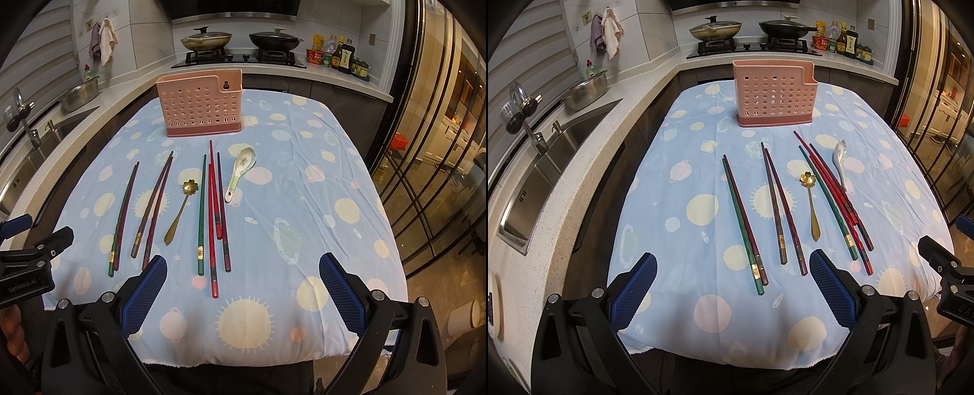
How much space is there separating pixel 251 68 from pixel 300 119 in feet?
1.656

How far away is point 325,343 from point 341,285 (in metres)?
0.158

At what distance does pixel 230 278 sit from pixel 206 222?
0.305ft

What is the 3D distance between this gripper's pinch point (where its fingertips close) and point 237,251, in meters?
0.120

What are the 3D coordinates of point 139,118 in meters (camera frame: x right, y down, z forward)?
(-0.340, -0.279, 0.497)

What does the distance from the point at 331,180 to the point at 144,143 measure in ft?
1.427

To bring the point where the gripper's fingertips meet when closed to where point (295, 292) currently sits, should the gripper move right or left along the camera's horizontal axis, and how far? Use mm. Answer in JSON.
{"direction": "right", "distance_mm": 63}

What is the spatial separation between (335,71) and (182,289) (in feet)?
4.532

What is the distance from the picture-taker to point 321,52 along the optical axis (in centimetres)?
89.7

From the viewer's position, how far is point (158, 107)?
54.1 cm

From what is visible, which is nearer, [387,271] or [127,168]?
[387,271]

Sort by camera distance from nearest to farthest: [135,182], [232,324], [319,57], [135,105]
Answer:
[232,324], [135,182], [135,105], [319,57]

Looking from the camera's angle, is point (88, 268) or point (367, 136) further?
point (367, 136)

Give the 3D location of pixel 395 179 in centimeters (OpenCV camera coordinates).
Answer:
(114.2, -18.6, 107.8)

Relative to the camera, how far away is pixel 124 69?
690 mm

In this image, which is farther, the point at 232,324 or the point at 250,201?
the point at 250,201

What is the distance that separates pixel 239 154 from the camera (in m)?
0.336

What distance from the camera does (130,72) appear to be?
70.6cm

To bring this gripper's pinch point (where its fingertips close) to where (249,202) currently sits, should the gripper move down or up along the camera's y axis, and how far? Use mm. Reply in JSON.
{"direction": "up", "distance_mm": 40}

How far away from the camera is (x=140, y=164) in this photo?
0.353 meters

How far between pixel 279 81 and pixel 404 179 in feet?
2.868

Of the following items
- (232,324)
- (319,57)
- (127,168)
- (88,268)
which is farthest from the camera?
(319,57)

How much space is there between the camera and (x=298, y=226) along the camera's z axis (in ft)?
0.889

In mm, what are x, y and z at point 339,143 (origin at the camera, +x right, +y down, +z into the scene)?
(243, -157, 420)

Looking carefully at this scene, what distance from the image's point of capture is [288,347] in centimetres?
16.6

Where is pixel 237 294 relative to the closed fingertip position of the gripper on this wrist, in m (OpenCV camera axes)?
(-0.009, 0.072, 0.080)

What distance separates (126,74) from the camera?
2.320 feet
